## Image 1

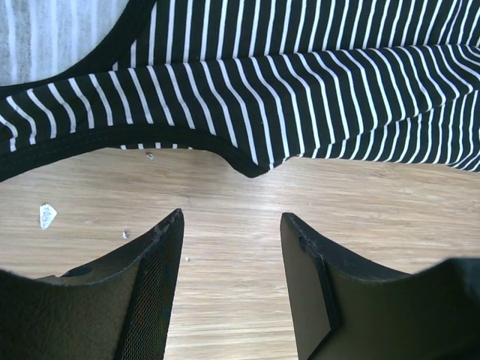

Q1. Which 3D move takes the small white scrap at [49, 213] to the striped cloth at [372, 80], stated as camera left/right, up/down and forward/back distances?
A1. Right: 19.7 cm, then up: 8.1 cm, then forward: 0.5 cm.

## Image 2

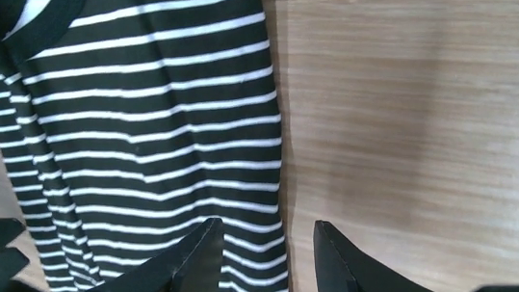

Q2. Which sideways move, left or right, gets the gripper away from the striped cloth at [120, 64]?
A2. Right.

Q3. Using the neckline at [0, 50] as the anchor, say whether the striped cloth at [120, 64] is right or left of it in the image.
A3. Right.

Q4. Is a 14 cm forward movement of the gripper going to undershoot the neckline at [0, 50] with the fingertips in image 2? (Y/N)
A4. N.

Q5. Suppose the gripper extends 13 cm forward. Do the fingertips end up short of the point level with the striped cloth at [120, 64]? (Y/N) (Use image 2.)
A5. N.

